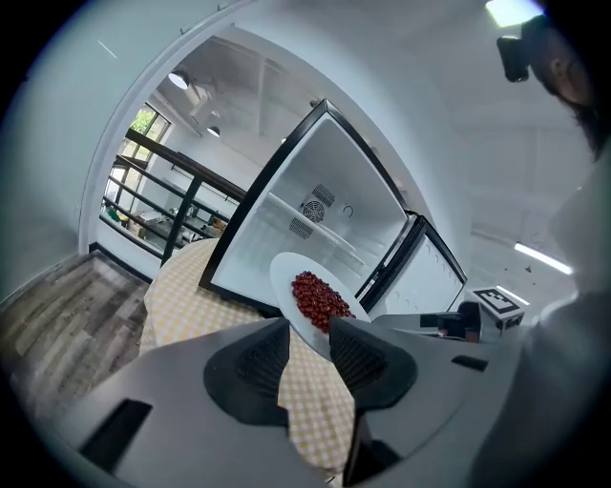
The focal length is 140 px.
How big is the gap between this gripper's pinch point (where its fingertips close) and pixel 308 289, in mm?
34

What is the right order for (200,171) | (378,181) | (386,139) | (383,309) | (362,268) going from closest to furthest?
(378,181), (383,309), (362,268), (200,171), (386,139)

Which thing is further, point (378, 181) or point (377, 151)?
point (377, 151)

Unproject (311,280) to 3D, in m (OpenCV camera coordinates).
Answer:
(0.005, 0.039, 0.153)

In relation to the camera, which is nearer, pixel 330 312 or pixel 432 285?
pixel 330 312

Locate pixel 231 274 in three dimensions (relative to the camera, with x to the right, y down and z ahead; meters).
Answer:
(-0.181, 0.073, 0.319)

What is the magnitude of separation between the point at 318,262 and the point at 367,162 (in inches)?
15.98

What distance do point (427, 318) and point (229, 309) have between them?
370 mm

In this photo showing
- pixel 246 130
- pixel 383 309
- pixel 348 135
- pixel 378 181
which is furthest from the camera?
pixel 246 130

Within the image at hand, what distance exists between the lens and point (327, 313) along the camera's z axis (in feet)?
0.43

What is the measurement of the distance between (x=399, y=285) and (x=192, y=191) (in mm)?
1253

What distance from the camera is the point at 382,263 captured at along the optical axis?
41.3 cm

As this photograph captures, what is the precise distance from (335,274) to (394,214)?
0.29 m

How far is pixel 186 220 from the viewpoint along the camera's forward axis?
0.89 meters

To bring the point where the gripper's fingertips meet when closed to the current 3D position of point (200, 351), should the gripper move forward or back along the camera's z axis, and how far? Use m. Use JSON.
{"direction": "back", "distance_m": 0.060}

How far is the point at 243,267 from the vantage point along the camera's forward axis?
381 mm

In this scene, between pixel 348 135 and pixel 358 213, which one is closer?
pixel 348 135

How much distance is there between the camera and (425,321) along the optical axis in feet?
0.38

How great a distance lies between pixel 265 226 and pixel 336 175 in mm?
282

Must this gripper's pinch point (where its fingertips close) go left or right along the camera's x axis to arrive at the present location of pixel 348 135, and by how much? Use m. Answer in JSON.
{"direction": "right", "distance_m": 0.080}

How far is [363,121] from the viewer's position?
1.04m

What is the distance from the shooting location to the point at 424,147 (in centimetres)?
129.1

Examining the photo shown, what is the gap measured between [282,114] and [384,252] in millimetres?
4487

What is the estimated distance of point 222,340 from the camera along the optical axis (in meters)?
0.06

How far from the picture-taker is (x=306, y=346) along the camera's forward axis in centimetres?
33.6

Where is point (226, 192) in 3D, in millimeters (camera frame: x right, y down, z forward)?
(-542, -358, 872)

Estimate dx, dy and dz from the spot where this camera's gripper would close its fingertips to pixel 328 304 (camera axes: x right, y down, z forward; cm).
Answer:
(1.5, 0.9, 3.2)
